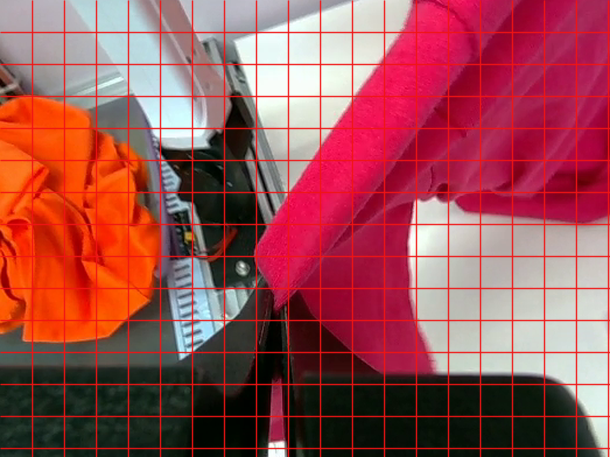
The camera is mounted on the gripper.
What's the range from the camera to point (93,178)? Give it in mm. Roughly 500 mm from the viewpoint.
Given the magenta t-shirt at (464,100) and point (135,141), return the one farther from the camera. Point (135,141), it's more distant.
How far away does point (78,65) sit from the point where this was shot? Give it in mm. It's about 649 mm away.
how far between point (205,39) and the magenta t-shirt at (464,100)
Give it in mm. About 627 mm.
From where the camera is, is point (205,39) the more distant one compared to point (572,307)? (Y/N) Y.
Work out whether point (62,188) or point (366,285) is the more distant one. That would be point (62,188).
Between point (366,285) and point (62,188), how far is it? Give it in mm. It's about 409 mm.
